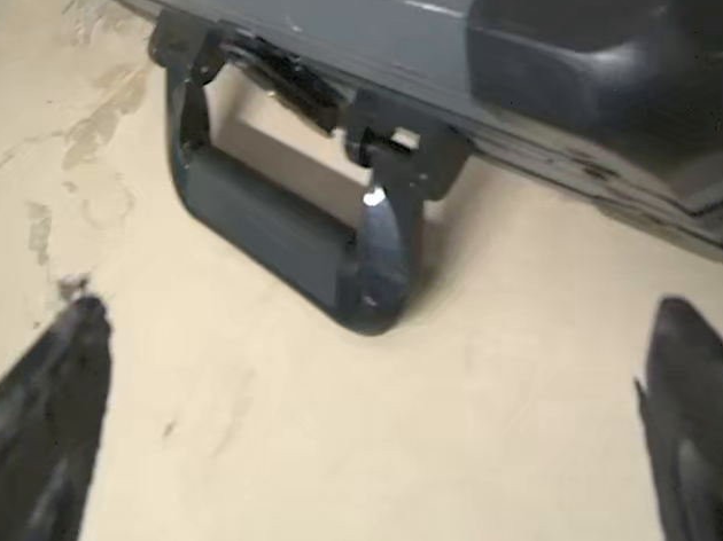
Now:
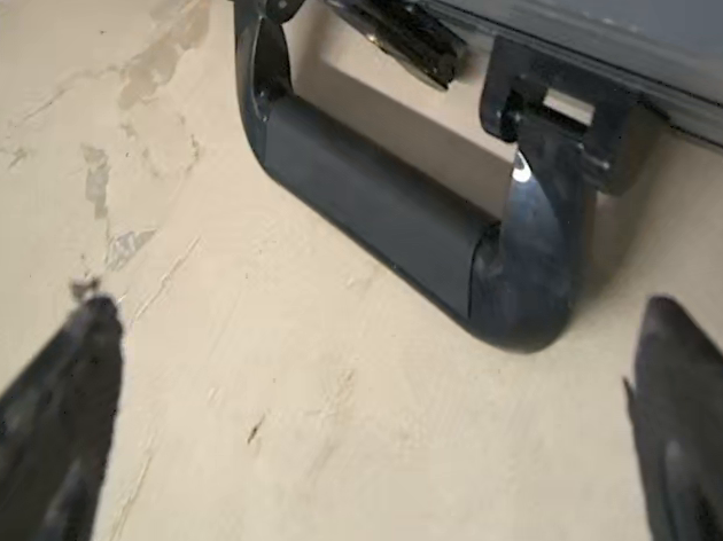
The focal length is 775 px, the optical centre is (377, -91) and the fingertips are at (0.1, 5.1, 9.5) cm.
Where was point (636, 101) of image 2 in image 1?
[446, 130]
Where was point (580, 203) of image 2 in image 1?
[412, 209]
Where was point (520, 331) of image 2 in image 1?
[373, 317]
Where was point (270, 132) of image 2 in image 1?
[191, 177]
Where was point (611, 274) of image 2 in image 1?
[440, 269]
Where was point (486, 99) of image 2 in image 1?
[348, 134]
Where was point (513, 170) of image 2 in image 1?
[368, 191]
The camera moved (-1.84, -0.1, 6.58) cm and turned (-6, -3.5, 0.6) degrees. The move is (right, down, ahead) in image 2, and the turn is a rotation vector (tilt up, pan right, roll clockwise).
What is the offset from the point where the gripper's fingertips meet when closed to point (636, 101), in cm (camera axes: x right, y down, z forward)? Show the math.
In image 1: (446, 130)
Lens distortion: small
Without the rotation = (446, 130) rotated by (6, 3.5, -0.6) degrees = (494, 45)
Disparity in x = 494 - 636 = -142 px
Pixels from centre = 494 - 377 = 117 px
Depth = (focal length * move right - pixels from centre * move ahead) / disparity = (775 * (-1.84) - 117 * 6.58) / (-142) = (-1426 - 769.86) / (-142) = -2195.86 / (-142) = 15.5 cm
Right of the camera ~ 5.2 cm
Down from the camera ~ 3.6 cm
Offset = (right, down, depth) - fingertips = (5.2, 3.6, 15.5) - (0.1, 5.1, 9.5) = (5.1, -1.5, 6.0) cm
Is that point where the fingertips would close? no
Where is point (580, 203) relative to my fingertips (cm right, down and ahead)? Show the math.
In image 1: (412, 209)
Lens distortion: small
Without the rotation = (412, 209) rotated by (6, 3.5, -0.6) degrees = (460, 120)
Disparity in x = 460 - 580 = -120 px
Pixels from centre = 460 - 377 = 83 px
Depth = (focal length * move right - pixels from centre * move ahead) / disparity = (775 * (-1.84) - 83 * 6.58) / (-120) = (-1426 - 546.14) / (-120) = -1972.14 / (-120) = 16.4 cm
Right of the camera ~ 4.3 cm
Down from the camera ~ 5.8 cm
Offset = (right, down, depth) - fingertips = (4.3, 5.8, 16.4) - (0.1, 5.1, 9.5) = (4.2, 0.7, 6.9) cm
Is that point where the fingertips would close? no
